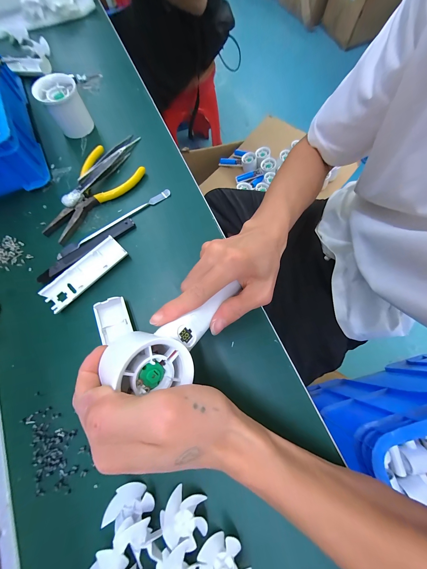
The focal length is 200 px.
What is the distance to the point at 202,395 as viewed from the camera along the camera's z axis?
129 mm

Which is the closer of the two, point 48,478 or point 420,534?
point 420,534

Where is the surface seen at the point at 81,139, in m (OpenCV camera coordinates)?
(-0.207, -0.227, 0.316)

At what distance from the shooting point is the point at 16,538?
180 mm

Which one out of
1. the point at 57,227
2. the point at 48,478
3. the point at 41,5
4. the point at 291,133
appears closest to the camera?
the point at 48,478

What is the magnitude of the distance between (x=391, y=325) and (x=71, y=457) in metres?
0.483

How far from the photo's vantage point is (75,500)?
0.606 ft

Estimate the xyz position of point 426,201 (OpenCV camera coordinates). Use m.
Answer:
(0.206, -0.081, 0.195)

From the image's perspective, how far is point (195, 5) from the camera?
0.497 metres

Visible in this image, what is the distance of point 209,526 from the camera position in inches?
7.10

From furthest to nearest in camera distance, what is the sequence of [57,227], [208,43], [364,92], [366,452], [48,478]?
[208,43], [366,452], [57,227], [364,92], [48,478]

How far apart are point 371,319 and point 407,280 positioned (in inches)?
7.12

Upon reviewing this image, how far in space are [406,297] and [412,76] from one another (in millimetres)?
202

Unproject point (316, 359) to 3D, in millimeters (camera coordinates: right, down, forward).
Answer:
(207, 151, 407)

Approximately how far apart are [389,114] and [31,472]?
1.631 feet

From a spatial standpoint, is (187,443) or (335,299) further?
(335,299)

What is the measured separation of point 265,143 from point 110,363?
1087mm

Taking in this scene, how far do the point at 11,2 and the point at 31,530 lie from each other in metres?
0.806

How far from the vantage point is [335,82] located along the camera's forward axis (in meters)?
1.606

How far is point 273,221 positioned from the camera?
0.241 meters

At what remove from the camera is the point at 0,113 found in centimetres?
23.3

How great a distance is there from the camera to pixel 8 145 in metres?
0.233

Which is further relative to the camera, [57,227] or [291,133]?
[291,133]
